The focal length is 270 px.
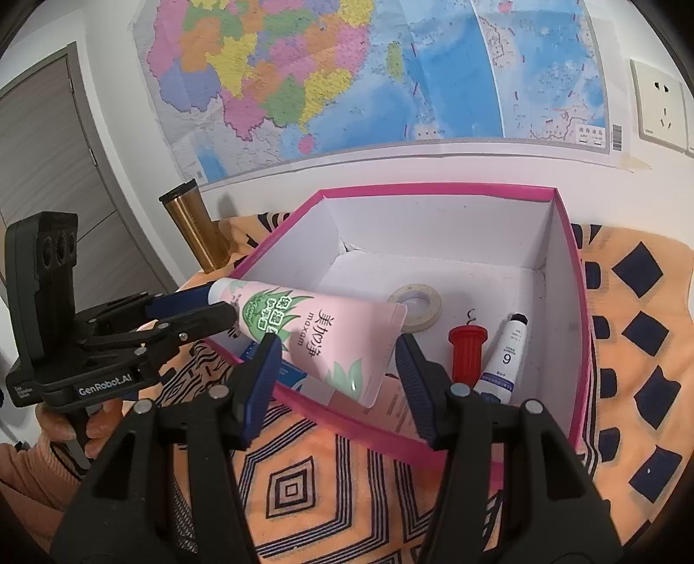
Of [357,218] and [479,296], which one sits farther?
[357,218]

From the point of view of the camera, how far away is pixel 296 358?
0.13 meters

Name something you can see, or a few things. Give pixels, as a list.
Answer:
- pink box (577, 278)

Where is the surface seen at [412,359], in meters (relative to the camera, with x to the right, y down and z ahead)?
(0.029, 0.033, 0.094)

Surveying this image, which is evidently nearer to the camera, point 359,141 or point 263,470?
point 263,470

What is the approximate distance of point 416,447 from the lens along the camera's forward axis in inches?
3.80

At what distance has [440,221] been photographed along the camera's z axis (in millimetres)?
282

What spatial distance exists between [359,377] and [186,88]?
63.3 centimetres

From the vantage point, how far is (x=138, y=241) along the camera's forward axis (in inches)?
44.68

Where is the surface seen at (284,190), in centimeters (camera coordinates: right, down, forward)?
(-9.3, -14.8, 46.0)

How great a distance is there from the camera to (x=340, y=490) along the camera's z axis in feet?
0.51

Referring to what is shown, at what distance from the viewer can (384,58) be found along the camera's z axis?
227 mm

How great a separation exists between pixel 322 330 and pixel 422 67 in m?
0.28

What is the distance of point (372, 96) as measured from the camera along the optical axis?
10.55 inches

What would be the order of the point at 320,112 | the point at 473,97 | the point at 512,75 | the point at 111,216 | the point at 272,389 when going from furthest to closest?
the point at 111,216 → the point at 320,112 → the point at 473,97 → the point at 512,75 → the point at 272,389

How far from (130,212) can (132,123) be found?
0.58 m

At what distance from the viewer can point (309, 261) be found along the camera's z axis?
346mm

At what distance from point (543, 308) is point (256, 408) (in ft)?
0.88
